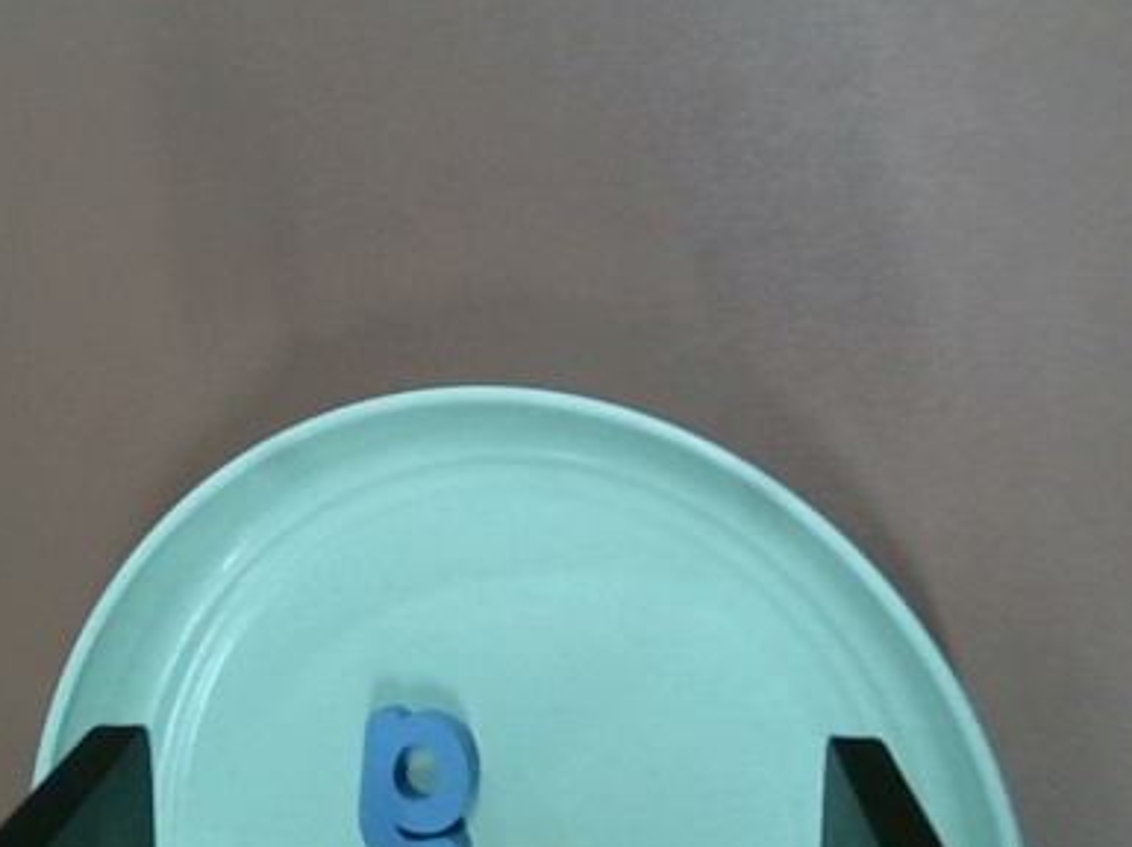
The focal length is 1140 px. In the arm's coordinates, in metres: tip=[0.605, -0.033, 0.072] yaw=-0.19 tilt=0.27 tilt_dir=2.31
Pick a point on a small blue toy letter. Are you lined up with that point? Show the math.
Small blue toy letter: pixel (413, 816)
Going straight down, the gripper lands at: (591, 684)
Offset right in the picture ~ -0.037 m
Offset up in the picture ~ -0.026 m
Picture right, in the arm's axes = (cos(yaw), sin(yaw)) = (cos(-0.19), sin(-0.19)) = (0.982, -0.189)
Picture up, in the arm's axes = (-sin(yaw), cos(yaw)) = (0.189, 0.982)
Move = offset right * picture right + offset up * picture up = -0.037 * (0.982, -0.189) + (-0.026) * (0.189, 0.982) = (-0.041, -0.019) m
Goal = tip + move = (0.605, -0.033) + (-0.041, -0.019) = (0.564, -0.052) m
Length of the move = sqrt((-0.041)**2 + (-0.019)**2) = 0.045 m
Lined up (within 0.02 m)? 0.045 >= 0.02, so no
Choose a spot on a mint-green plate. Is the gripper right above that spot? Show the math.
Mint-green plate: pixel (542, 566)
Going straight down, the gripper lands at: (591, 684)
Offset right in the picture ~ -0.010 m
Offset up in the picture ~ 0.025 m
Picture right, in the arm's axes = (cos(yaw), sin(yaw)) = (cos(-0.19), sin(-0.19)) = (0.982, -0.189)
Picture up, in the arm's axes = (-sin(yaw), cos(yaw)) = (0.189, 0.982)
Move = offset right * picture right + offset up * picture up = -0.010 * (0.982, -0.189) + 0.025 * (0.189, 0.982) = (-0.005, 0.026) m
Goal = tip + move = (0.605, -0.033) + (-0.005, 0.026) = (0.600, -0.007) m
Length of the move = sqrt((-0.005)**2 + 0.026**2) = 0.026 m
Lined up (within 0.02 m)? 0.026 >= 0.02, so no
